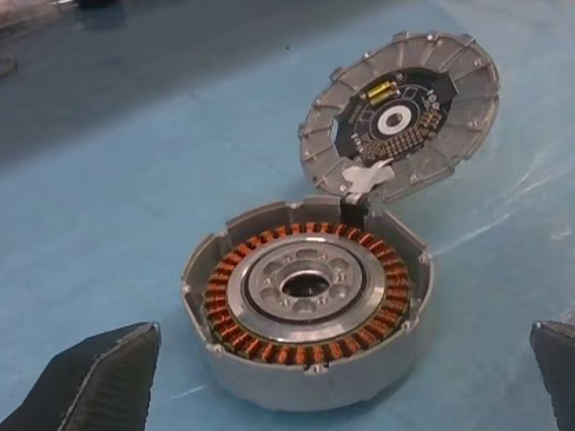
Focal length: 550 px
the lid camera range: 24.9 cm
the lid width estimate: 9.2 cm
